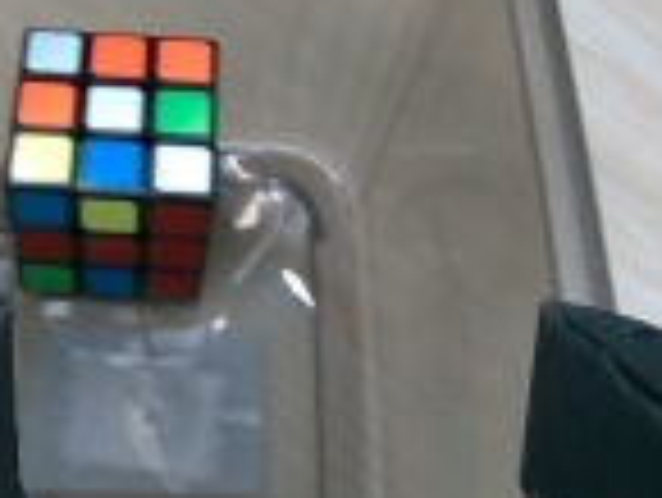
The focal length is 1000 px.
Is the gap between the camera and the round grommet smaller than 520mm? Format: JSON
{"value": null}
Depth of the scrambled puzzle cube from the viewer, in mm? Format: JSON
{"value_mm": 257}
